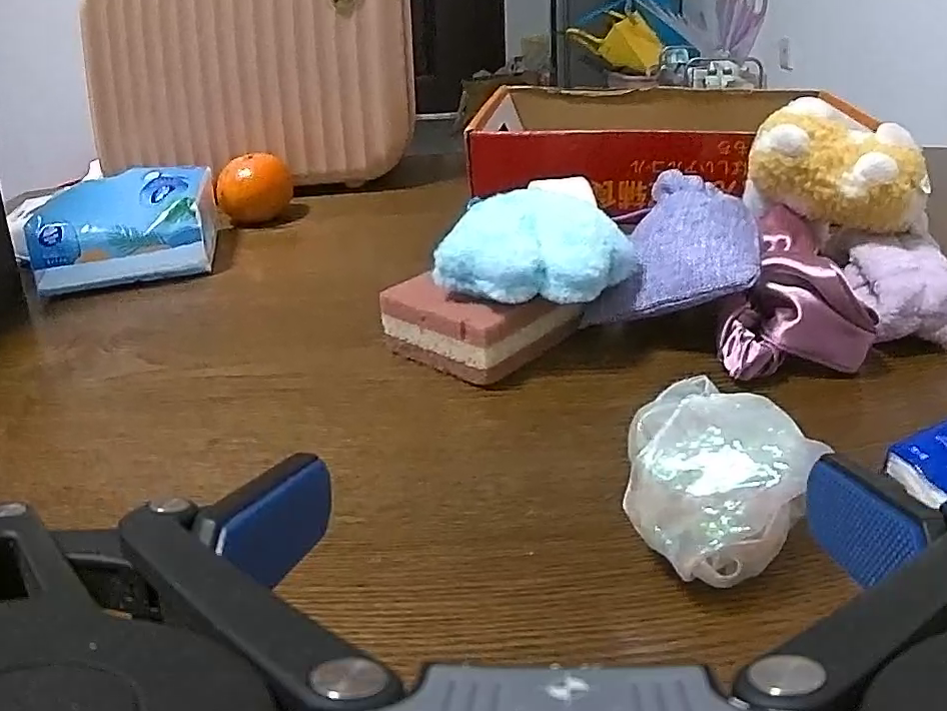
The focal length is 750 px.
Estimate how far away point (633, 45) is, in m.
2.703
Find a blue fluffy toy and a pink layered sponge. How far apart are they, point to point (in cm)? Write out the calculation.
Blue fluffy toy: pixel (530, 253), depth ≈ 33.7 cm
Pink layered sponge: pixel (475, 325), depth ≈ 33.0 cm
Difference across the image ≈ 4.0 cm
Depth difference = 33.7 − 33.0 = 0.7 cm
Straight-line distance = √(difference across the image² + depth difference²) = √(4.0² + 0.7²) = 4.1 cm
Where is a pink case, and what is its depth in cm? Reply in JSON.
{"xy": [249, 53], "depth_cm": 57.8}
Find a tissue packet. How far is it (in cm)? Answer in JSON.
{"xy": [119, 233], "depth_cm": 43.1}
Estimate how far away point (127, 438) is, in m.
0.295
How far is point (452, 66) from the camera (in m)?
4.799
